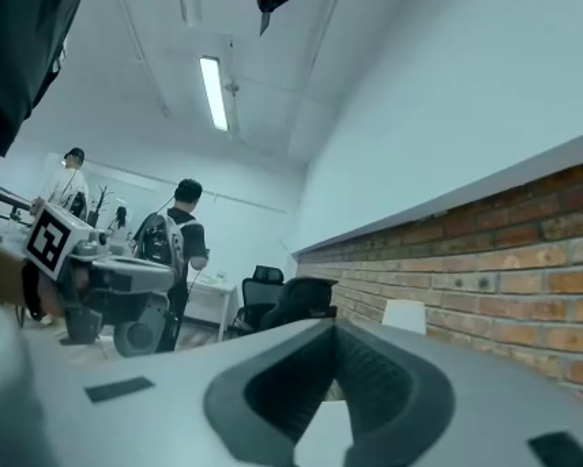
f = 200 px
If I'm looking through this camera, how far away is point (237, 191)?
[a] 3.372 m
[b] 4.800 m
[a] 3.372 m
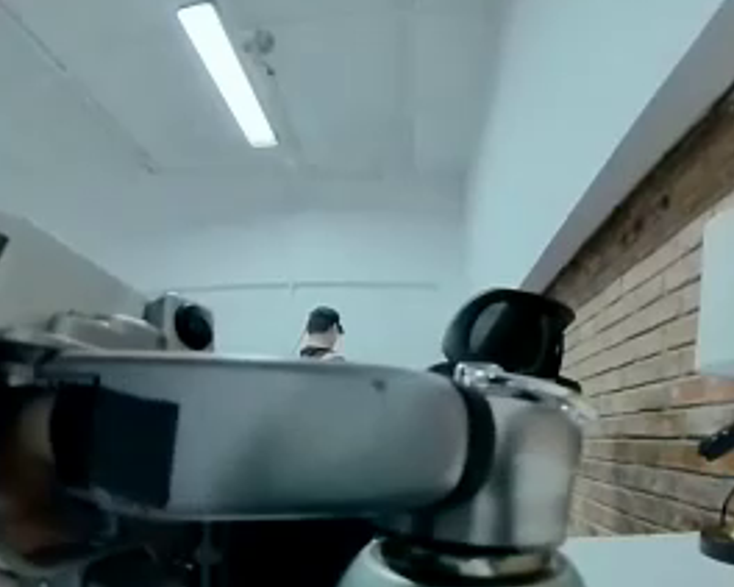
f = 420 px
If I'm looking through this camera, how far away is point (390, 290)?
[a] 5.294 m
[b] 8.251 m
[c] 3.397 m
[c] 3.397 m
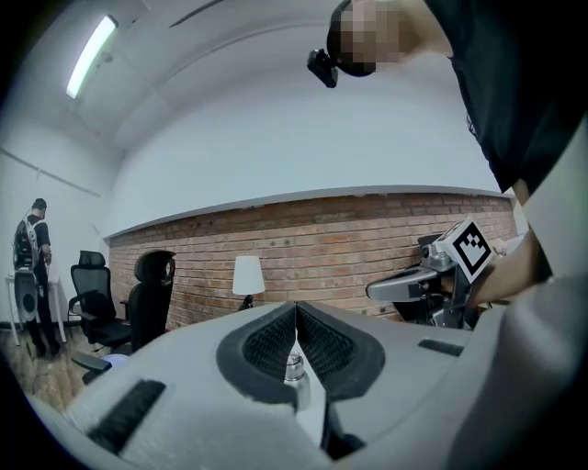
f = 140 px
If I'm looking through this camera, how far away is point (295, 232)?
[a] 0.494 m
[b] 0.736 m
[b] 0.736 m
